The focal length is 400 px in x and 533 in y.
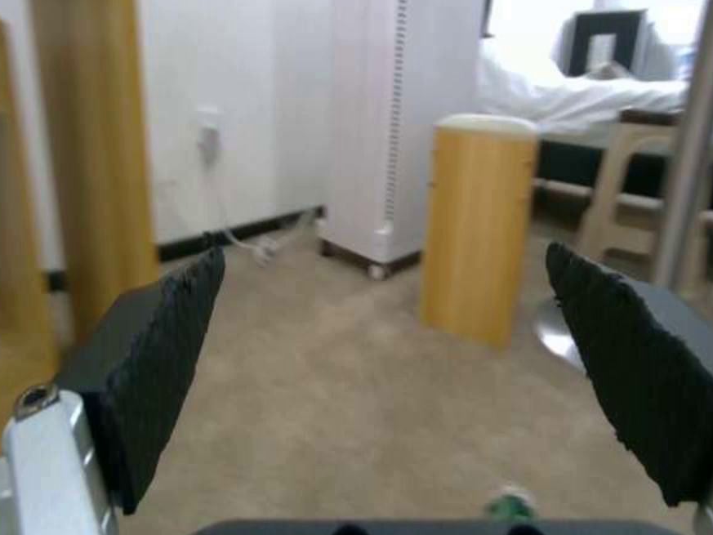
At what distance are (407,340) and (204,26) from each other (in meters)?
0.993

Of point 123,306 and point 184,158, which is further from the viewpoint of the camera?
point 184,158

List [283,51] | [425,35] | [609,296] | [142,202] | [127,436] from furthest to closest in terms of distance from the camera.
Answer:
[283,51]
[425,35]
[142,202]
[609,296]
[127,436]

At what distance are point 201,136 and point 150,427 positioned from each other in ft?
4.532

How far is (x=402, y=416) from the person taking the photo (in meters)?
0.755

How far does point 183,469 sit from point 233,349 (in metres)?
0.297

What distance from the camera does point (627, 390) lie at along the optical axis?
0.312ft

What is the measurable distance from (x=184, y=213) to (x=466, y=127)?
37.07 inches

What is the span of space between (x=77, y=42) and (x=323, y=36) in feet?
3.932

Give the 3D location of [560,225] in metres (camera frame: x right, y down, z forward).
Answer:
(1.034, -0.158, 1.986)

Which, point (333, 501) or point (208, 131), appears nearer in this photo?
point (333, 501)

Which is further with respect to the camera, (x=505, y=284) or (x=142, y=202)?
(x=505, y=284)

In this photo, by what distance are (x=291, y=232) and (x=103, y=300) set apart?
0.974 meters

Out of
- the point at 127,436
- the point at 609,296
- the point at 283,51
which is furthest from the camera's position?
the point at 283,51

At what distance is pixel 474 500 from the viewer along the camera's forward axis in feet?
1.996

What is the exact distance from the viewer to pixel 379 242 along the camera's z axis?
4.035 ft

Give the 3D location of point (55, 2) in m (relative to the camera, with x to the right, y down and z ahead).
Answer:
(-0.476, -0.315, 0.613)

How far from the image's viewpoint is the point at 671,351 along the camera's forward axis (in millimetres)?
83

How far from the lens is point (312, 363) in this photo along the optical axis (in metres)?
0.877

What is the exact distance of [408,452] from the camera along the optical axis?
0.682 m

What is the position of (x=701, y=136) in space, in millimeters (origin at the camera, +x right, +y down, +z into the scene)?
(775, -220, 874)

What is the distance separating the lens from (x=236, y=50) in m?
1.365

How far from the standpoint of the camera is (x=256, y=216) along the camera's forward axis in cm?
156.1
